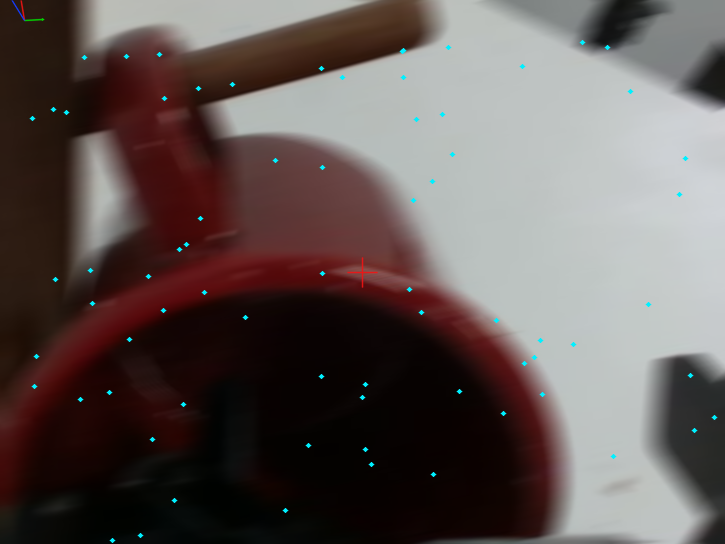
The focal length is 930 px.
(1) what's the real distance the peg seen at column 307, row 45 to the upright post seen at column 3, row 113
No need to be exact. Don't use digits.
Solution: two inches
